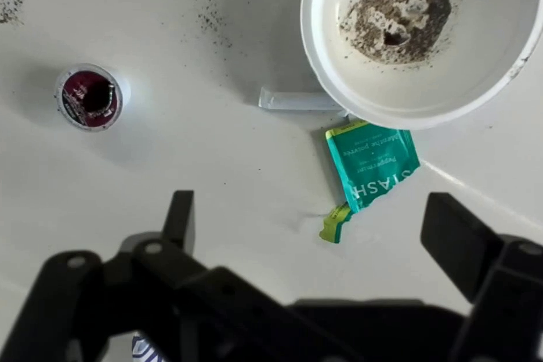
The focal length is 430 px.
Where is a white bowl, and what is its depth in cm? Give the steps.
Position in the image: (491, 32)
Edges: (303, 43), (536, 43)
Size in the image = 536 - 303 = 233 px
Actual size ≈ 14.9 cm
Distance from the camera = focal length * actual size / size in the image = 430 * 14.9 / 233 = 27.5 cm
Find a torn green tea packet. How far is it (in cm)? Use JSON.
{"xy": [372, 160], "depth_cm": 34.9}
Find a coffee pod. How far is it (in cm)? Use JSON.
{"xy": [89, 98], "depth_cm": 31.0}
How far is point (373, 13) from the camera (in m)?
0.320
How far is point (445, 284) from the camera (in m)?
0.387
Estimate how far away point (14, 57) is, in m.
0.345
